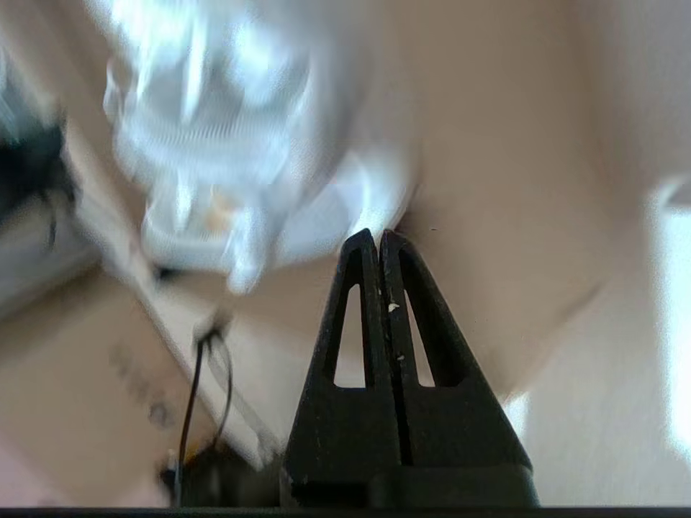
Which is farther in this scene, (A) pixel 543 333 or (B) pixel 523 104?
(A) pixel 543 333

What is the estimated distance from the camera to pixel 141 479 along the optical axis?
1227mm

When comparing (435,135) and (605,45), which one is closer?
(605,45)

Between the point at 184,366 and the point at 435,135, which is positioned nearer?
the point at 435,135

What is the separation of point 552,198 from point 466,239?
5.7 centimetres

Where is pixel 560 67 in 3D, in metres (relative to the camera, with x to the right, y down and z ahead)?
(0.083, -0.074, 0.178)

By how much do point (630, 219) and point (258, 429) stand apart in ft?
3.18

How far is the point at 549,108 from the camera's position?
0.625 feet

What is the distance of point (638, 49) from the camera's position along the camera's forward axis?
158mm

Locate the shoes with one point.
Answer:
[222,144]

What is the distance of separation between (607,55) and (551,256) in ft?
0.33

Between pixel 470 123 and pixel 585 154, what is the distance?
0.172 feet

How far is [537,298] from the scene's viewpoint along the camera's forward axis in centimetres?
25.7

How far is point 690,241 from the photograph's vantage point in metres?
0.18

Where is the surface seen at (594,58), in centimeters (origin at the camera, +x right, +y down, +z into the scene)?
(9.1, -7.3, 16.9)

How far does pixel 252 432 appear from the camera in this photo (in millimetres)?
1072

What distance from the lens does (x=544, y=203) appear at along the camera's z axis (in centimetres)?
21.8

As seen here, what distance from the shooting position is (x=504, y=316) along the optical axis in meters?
0.28
